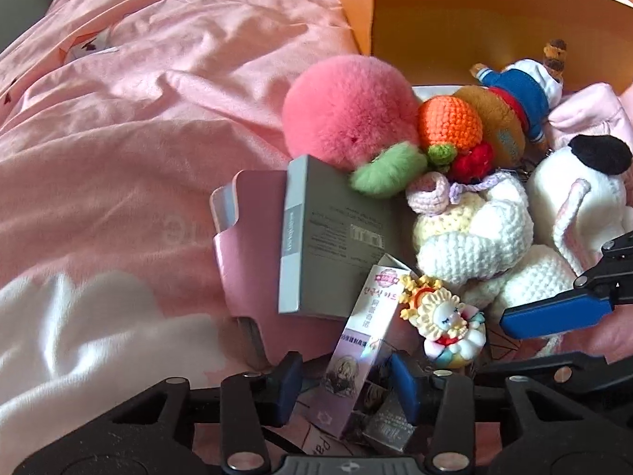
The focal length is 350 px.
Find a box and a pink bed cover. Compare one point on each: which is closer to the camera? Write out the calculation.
Box: at (353, 387), depth ≈ 15.6 cm
Pink bed cover: at (148, 87), depth ≈ 21.6 cm
Depths: 15.6 < 21.6
Closer: box
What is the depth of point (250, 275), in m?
0.165
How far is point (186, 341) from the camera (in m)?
0.143
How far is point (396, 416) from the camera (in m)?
0.147
